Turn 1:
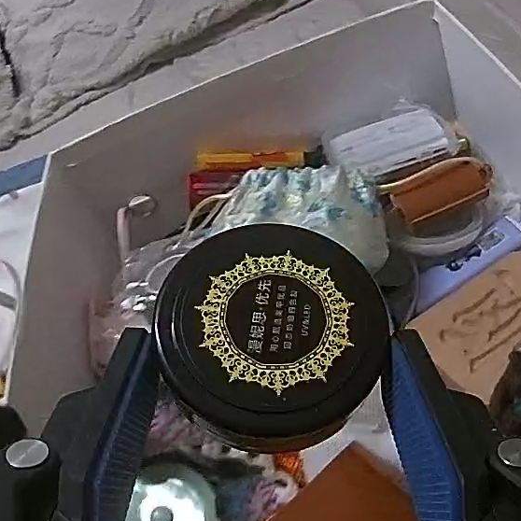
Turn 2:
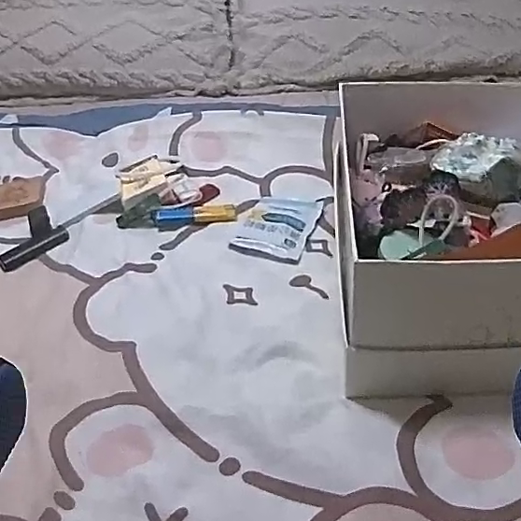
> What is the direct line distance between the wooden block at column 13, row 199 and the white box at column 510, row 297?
542 mm
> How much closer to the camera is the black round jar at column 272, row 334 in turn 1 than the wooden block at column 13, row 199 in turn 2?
516 mm
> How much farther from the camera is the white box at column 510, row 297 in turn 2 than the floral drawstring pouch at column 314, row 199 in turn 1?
62 mm
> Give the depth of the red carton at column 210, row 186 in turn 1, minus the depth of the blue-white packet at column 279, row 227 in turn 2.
-221 mm
